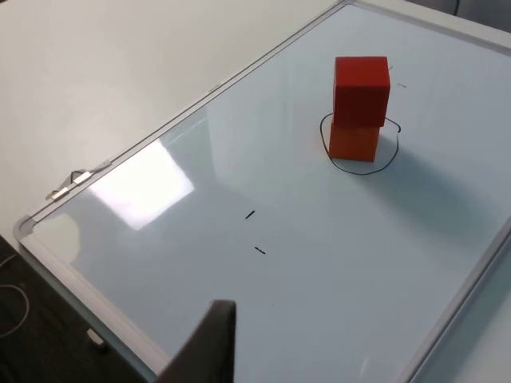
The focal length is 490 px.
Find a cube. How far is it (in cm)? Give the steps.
Pixel: (362, 79)
Endpoints: (361, 57), (361, 127)
Apparent size = 127 - 57 = 70 px
Actual size: about 6.7 cm
Depth = focal length * actual size / apparent size = 490 * 6.7 / 70 = 46.9 cm
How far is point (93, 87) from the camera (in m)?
0.67
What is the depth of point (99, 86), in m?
0.67
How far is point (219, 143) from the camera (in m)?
0.57
